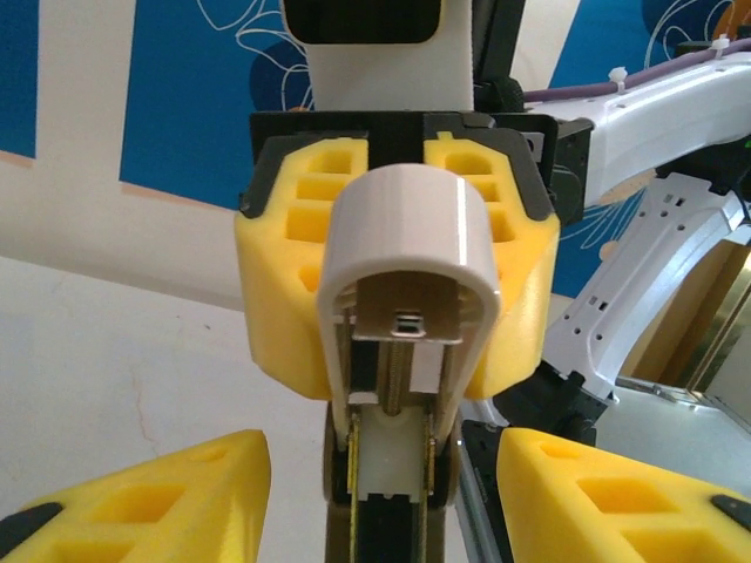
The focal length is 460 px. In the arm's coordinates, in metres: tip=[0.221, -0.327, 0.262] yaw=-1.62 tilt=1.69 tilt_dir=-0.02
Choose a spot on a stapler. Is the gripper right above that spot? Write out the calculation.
Stapler: at (406, 241)
Going straight down, the gripper lands at: (383, 452)
Error right in the picture ≈ -0.010 m (measured parallel to the ground, though from here the point appears right of the landing spot)
Error up in the picture ≈ -0.027 m (measured parallel to the ground, though from here the point appears above the landing spot)
Picture right, in the arm's axes = (cos(yaw), sin(yaw)) = (cos(-1.62), sin(-1.62)) = (-0.049, -0.999)
Picture up, in the arm's axes = (-sin(yaw), cos(yaw)) = (0.999, -0.049)
Move = error right × picture right + error up × picture up = -0.010 × (-0.049, -0.999) + (-0.027) × (0.999, -0.049) = (-0.026, 0.011) m
Target = tip + move = (0.221, -0.327) + (-0.026, 0.011) = (0.195, -0.316) m
Distance to move = √((-0.026)² + 0.011²) = 0.028 m
Lined up (within 0.02 m)? 0.028 ≥ 0.02, so no
